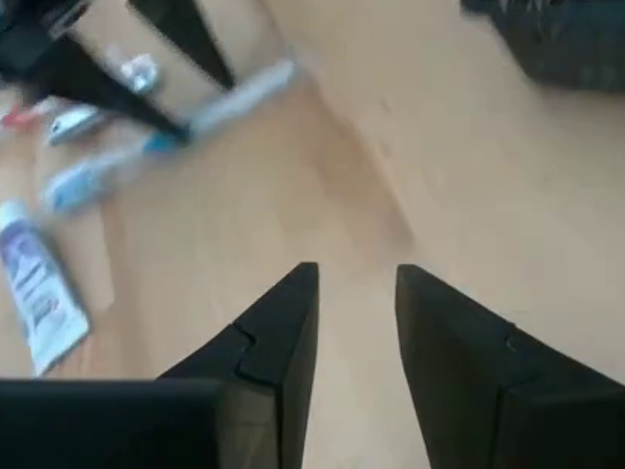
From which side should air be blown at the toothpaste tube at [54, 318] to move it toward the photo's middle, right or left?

left

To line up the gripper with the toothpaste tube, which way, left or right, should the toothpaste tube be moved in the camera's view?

right

